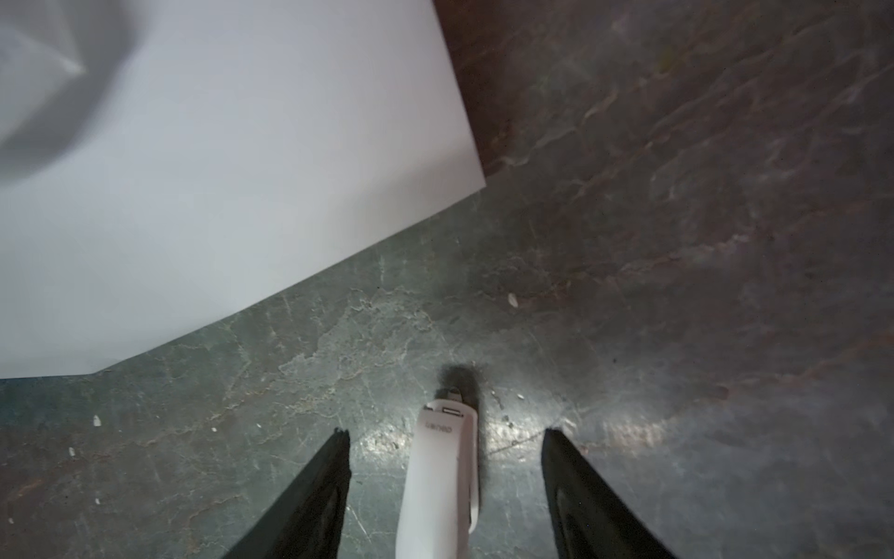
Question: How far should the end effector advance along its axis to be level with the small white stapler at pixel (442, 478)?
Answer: 0.4 inches

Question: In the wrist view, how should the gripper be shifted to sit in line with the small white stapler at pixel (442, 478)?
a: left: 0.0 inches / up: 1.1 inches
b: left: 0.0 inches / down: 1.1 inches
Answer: b

